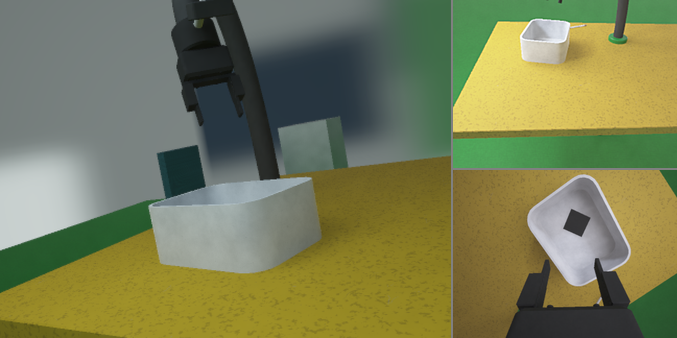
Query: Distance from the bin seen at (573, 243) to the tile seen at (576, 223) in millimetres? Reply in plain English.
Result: As the crow flies, the tile seen at (576, 223) to the bin seen at (573, 243) is 63 millimeters.
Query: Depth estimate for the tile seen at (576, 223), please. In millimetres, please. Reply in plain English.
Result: The z-distance from the camera to the tile seen at (576, 223) is 317 millimeters.
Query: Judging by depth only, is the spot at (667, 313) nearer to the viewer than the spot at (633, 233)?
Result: no
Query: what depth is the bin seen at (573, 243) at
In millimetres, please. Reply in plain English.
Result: The estimated depth of the bin seen at (573, 243) from the camera is 339 millimeters.
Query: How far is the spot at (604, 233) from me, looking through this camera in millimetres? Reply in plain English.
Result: In camera coordinates, the spot at (604, 233) has a depth of 320 millimeters.
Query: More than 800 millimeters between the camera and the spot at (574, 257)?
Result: no
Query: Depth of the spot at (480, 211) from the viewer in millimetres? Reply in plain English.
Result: The range from the camera to the spot at (480, 211) is 338 millimeters.
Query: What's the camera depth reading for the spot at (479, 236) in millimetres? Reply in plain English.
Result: From the viewpoint of this photo, the spot at (479, 236) is 364 millimeters away.
